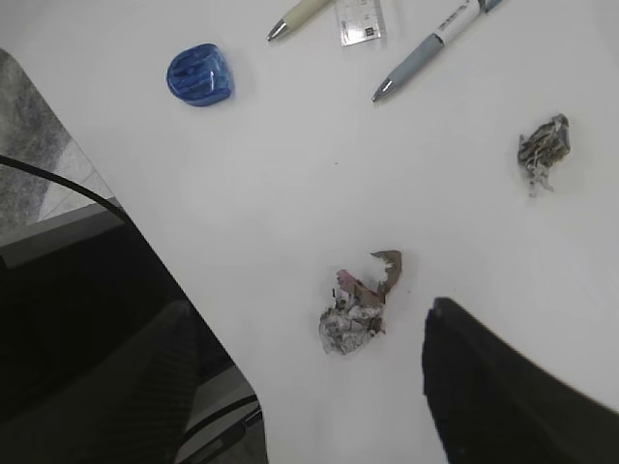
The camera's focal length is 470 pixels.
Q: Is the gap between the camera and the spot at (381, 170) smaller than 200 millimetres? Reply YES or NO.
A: NO
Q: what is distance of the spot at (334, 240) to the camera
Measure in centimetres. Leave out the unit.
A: 32.0
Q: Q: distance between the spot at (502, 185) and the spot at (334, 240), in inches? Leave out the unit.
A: 4.5
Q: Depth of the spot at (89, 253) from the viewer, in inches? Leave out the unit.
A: 25.2
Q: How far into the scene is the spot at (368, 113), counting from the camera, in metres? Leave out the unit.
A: 0.319
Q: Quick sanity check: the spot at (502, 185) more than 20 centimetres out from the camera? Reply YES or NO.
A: YES
